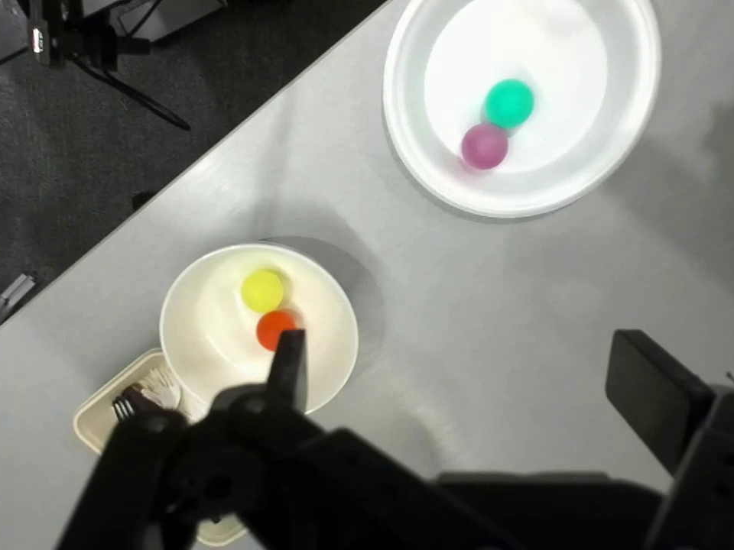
Out of point (638, 181) and point (8, 153), closest to the camera is point (638, 181).
Along the camera's viewing axis, point (544, 283) is 55.3 centimetres out.
The estimated depth of point (528, 331) from the camera is 57.2 centimetres.
Of point (251, 221) and point (305, 45), the shallower in depth is point (251, 221).
